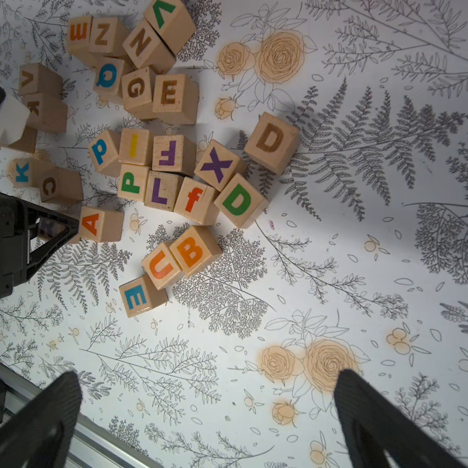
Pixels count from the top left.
To look directly at the white flower-print table cover at <399, 270>, should a person sharing the camera's viewpoint turn right or left?
=> right
If you stood in front of the camera looking at it, would the white flower-print table cover at <399, 270> be on your left?
=> yes
